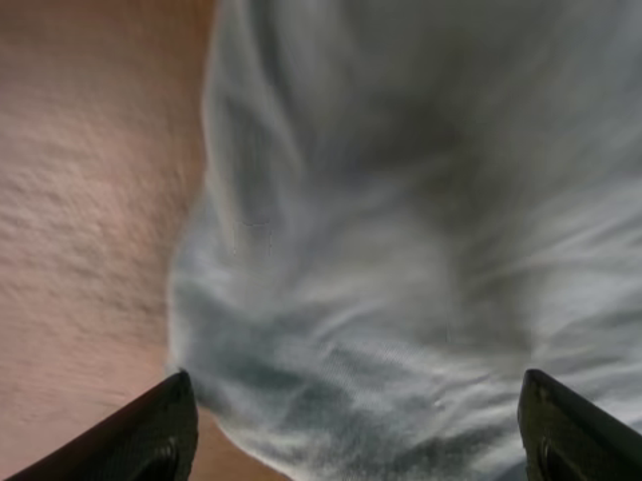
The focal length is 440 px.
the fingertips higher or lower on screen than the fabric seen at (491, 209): lower
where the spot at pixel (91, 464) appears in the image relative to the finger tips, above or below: below
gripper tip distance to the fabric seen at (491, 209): 2.0 inches
